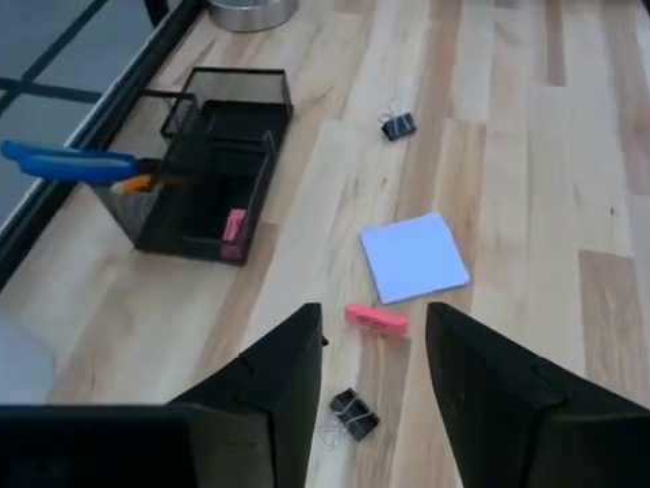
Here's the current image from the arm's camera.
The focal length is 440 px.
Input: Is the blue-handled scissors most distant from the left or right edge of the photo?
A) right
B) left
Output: A
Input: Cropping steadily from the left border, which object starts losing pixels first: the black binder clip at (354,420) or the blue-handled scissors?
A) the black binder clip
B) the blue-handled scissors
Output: B
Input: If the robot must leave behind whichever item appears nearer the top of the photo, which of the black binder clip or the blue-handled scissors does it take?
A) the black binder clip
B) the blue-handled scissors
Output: A
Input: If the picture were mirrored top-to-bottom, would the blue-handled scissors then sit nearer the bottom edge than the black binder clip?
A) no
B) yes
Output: B
